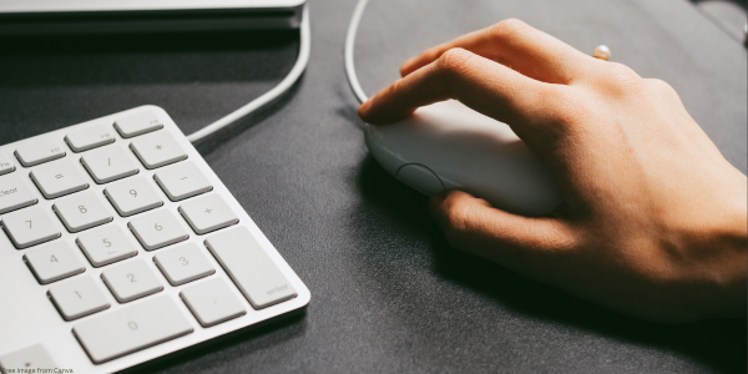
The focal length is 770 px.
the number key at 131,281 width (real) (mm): 13
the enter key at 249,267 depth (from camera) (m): 0.25
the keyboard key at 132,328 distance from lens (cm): 23
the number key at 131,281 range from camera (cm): 24
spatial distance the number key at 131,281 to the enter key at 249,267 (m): 0.04
